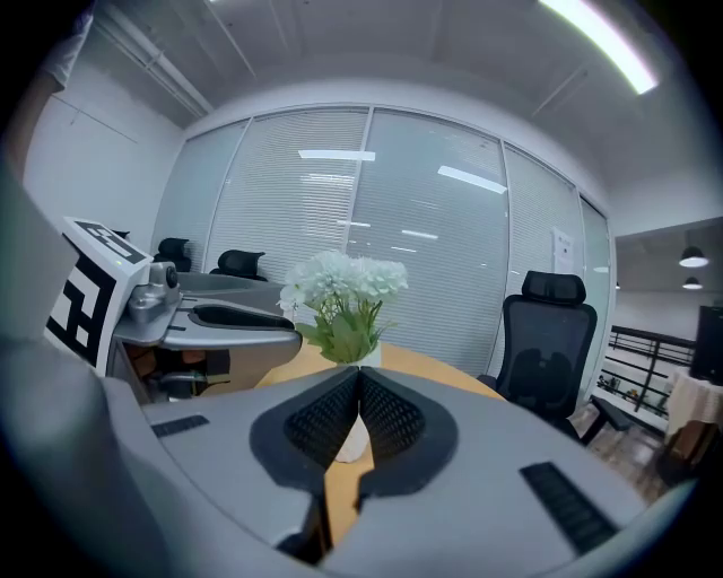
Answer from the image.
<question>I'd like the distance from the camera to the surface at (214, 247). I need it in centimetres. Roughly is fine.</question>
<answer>Close to 106 cm.</answer>
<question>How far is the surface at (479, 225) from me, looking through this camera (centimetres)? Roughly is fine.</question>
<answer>97 cm.</answer>
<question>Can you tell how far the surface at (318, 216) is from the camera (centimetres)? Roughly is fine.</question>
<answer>Maybe 102 cm.</answer>
